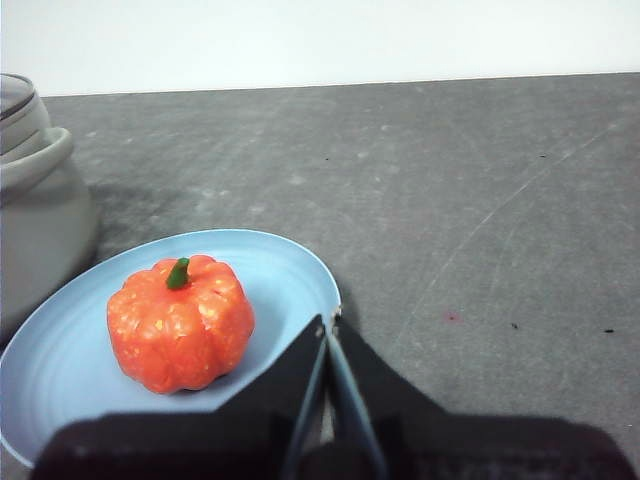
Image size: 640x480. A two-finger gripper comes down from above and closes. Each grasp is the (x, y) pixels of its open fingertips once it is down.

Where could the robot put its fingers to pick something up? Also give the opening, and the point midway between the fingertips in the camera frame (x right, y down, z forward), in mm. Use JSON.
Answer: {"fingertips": [[97, 350], [254, 287]], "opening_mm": 90, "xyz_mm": [-84, 45, 258]}

